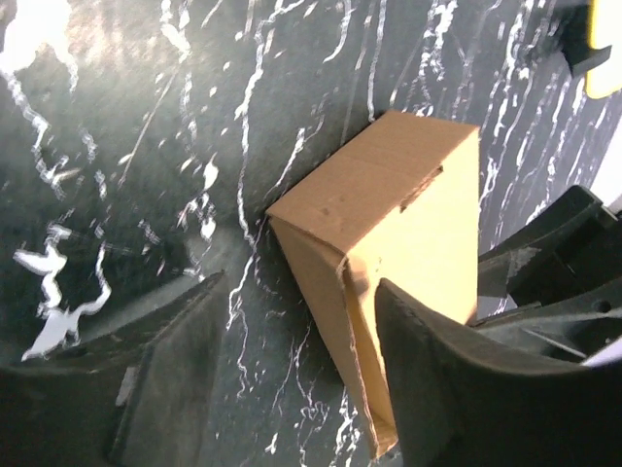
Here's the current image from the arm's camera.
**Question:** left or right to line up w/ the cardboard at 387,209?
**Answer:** right

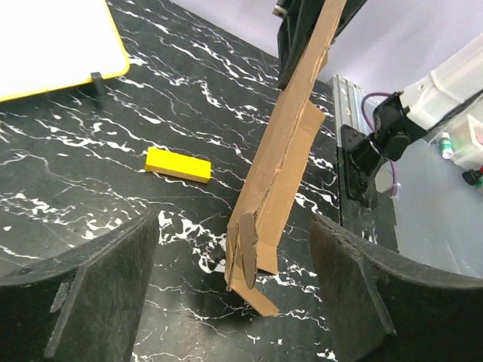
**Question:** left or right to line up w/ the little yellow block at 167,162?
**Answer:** left

